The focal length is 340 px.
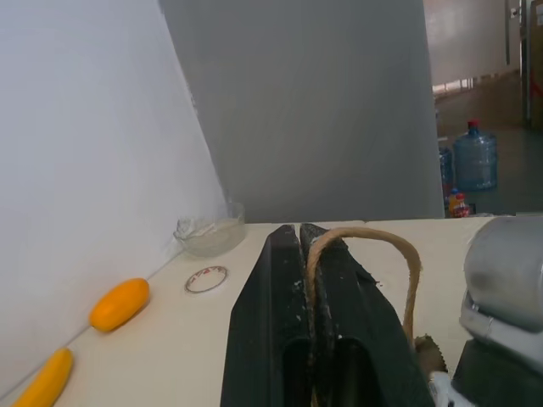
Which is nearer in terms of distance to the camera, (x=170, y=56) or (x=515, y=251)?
(x=515, y=251)

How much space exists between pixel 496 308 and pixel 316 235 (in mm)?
169

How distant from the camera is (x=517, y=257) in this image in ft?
0.589

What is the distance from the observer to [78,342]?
569mm

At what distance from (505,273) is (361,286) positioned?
0.161 m

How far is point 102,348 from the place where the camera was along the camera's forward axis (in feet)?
1.769

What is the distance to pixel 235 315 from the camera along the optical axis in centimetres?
6.6

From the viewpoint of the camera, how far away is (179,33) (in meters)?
0.821

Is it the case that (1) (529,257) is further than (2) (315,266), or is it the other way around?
(1) (529,257)

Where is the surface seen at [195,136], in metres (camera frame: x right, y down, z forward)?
(-0.206, -0.190, 0.916)

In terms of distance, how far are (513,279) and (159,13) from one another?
0.916m

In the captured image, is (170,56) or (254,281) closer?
(254,281)

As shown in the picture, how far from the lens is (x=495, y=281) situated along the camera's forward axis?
18.7cm

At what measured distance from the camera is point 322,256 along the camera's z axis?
7.3cm

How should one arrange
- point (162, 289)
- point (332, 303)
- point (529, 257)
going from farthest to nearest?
point (162, 289), point (529, 257), point (332, 303)

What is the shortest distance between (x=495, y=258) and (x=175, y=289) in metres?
0.565

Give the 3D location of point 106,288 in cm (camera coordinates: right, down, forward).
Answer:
(-32.2, 15.9, 65.6)

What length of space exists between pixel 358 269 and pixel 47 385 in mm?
547

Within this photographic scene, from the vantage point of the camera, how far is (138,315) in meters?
0.602

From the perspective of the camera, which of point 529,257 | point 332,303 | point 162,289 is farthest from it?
point 162,289

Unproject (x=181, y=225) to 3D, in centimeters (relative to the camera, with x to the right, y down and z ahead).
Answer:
(-21.7, 4.6, 82.1)

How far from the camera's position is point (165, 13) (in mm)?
814

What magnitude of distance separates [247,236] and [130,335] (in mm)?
321
